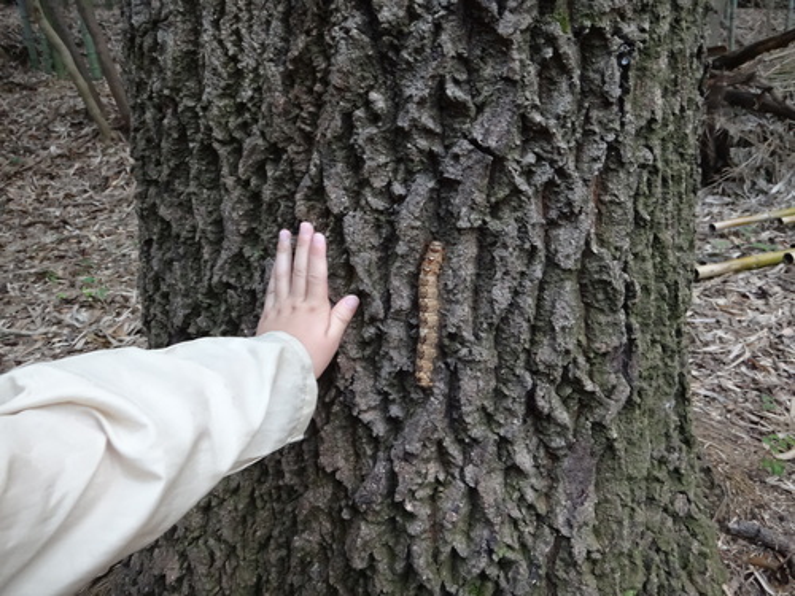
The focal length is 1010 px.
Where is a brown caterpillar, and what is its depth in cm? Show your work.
Position in the image: (428, 315)
Edge pixels: (425, 388), (434, 240)
Apparent size = sqrt((434 - 425)^2 + (388 - 240)^2) = 148 px
True size ≈ 10.8 cm
Depth = focal length * true size / apparent size = 1010 * 10.8 / 148 = 73.7 cm
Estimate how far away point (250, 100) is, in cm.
75.3
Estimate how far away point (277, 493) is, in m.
0.81
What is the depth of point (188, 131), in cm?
78.9
